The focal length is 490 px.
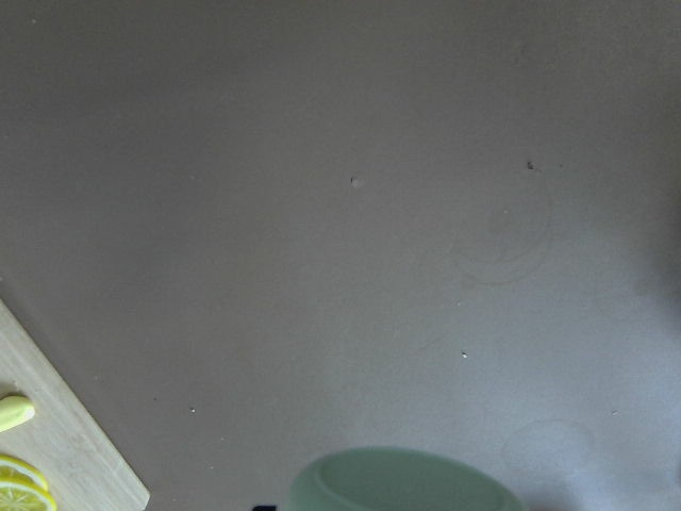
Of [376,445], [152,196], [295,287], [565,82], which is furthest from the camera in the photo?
[376,445]

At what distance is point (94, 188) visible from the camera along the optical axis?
275 mm

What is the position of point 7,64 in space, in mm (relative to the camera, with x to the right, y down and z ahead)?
(-165, -94, 242)

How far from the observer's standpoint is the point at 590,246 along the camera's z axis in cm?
28.8

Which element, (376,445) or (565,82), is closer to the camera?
(565,82)

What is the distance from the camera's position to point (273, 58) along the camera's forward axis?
0.783 ft

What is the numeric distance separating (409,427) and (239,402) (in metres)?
0.127

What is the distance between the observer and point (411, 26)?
0.230 metres

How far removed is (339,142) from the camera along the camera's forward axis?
0.259m

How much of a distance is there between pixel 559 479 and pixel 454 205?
10.43 inches

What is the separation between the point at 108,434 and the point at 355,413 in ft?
0.634

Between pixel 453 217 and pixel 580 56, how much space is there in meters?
0.100

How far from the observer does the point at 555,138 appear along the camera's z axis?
256 mm

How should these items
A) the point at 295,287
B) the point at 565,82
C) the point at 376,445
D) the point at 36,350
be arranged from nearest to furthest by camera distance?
the point at 565,82 < the point at 295,287 < the point at 36,350 < the point at 376,445

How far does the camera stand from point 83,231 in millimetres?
289

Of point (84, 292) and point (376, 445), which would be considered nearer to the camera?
point (84, 292)

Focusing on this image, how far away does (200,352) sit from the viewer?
335mm

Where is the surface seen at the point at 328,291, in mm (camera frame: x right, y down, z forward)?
(-8, 23, 307)

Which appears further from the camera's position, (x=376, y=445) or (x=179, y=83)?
(x=376, y=445)

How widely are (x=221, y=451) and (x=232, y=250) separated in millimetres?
184

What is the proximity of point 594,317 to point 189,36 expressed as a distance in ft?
0.938

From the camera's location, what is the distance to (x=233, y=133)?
0.846 ft

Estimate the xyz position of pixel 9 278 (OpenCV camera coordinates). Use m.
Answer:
(-0.208, 0.015, 0.307)
